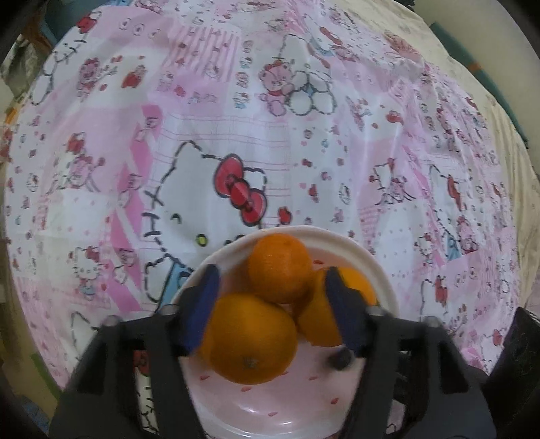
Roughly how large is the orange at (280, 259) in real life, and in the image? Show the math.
Physical span ≈ 4.3 cm
Edge pixels: (280, 233), (280, 303)
Span in the image = 303 − 233 = 70 px
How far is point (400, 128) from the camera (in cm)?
21.4
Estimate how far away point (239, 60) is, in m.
0.195
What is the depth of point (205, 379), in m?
0.116
